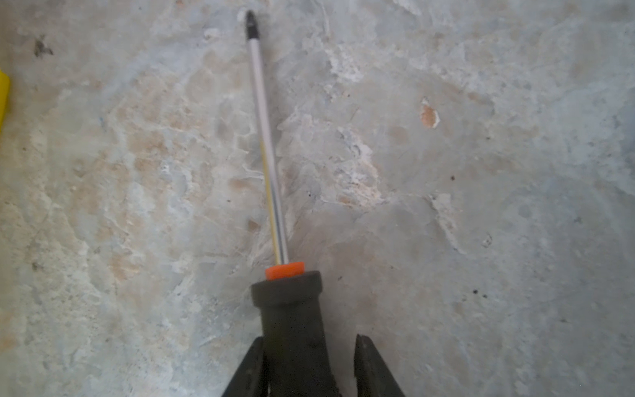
what is distance of pixel (433,156) to the camera Answer: 10.7 centimeters
Estimate the real-world distance between pixel (564,384) and pixel (488,152). Answer: 8.4 centimeters
If I'm looking through this camera, how far away is pixel (200,287)? Answer: 10.9 centimeters
What depth does the camera see pixel (614,60) at? Answer: 10.7 centimeters
Work out how far pixel (614,60) is from pixel (509,268). Answer: 9.5 centimeters
please estimate depth for pixel (488,152) Answer: 10.6 centimeters
What depth would a depth sensor at the camera report for pixel (509,268)? Answer: 10.4 centimeters
